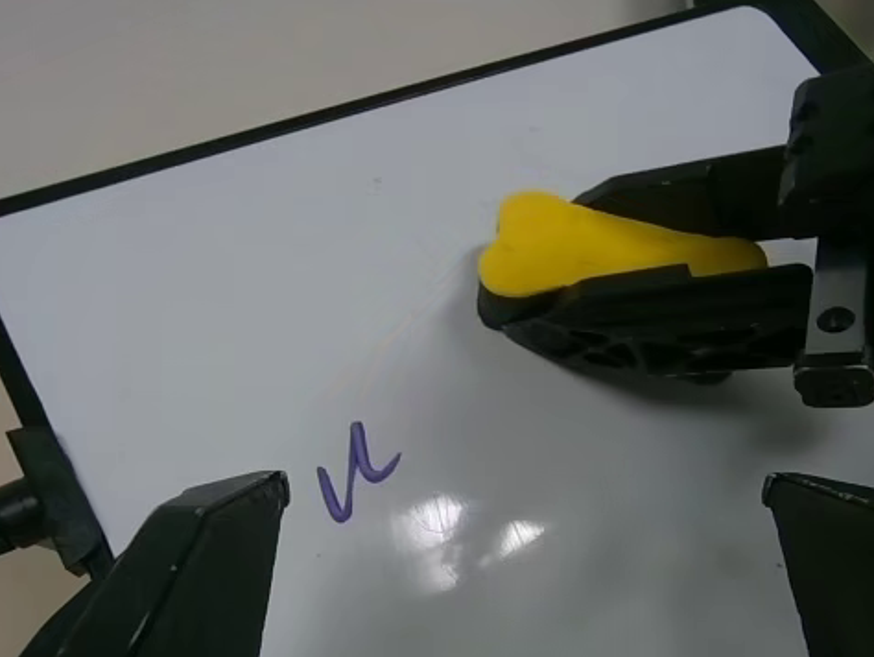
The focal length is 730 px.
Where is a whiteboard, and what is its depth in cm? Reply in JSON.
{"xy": [546, 615], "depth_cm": 15.5}
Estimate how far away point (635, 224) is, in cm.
17.2
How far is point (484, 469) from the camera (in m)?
0.17
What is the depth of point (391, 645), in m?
0.15
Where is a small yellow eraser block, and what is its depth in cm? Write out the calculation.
Pixel: (554, 242)
Edges: (491, 244), (755, 244)
Apparent size = 755 - 491 = 264 px
Real size: about 6.2 cm
Depth = focal length * real size / apparent size = 730 * 6.2 / 264 = 17.1 cm
